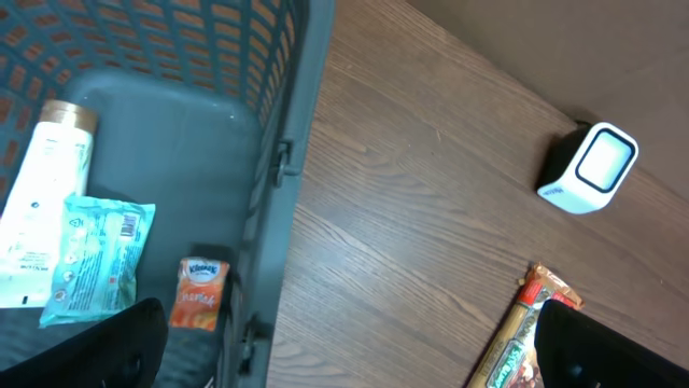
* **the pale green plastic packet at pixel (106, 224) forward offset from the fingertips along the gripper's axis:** 24.4 centimetres
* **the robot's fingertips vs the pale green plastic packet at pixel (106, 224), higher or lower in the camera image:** lower
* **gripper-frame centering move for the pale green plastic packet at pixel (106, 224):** left by 25.4 centimetres, then down by 11.8 centimetres
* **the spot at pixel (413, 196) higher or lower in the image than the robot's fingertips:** higher
